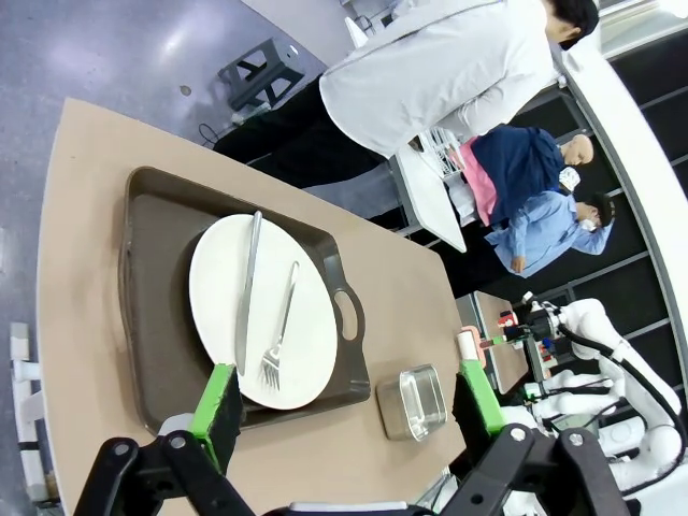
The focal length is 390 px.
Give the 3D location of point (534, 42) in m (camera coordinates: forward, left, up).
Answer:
(0.789, -0.481, 0.557)

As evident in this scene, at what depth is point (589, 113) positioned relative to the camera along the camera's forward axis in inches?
149.81

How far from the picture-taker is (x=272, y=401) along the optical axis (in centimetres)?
42.6

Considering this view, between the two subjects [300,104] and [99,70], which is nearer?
[300,104]

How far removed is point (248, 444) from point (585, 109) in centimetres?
507.4

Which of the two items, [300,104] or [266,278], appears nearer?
[266,278]

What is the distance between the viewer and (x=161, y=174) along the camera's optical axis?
39.9cm

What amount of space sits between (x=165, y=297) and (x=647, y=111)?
17.089 feet

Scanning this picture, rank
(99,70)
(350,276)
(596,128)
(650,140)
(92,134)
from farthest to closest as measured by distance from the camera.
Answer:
1. (596,128)
2. (650,140)
3. (99,70)
4. (350,276)
5. (92,134)

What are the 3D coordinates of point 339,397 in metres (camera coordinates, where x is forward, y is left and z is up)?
(0.558, 0.006, -0.198)

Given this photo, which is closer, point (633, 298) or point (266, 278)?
point (266, 278)

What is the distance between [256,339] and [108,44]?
1.747 m

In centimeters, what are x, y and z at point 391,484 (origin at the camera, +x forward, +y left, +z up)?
(58.7, -8.2, -37.3)

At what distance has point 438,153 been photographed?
76.60 inches

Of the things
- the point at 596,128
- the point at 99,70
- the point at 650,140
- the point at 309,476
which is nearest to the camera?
the point at 309,476

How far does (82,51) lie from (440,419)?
188.4 cm

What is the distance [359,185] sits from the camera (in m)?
3.082

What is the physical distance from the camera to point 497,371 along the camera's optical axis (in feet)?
6.232

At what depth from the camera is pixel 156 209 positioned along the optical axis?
410 mm

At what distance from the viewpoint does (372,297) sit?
771 millimetres

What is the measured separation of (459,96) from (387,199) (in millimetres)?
2620

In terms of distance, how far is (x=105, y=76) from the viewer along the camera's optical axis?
1.327 meters

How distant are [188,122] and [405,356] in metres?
1.516
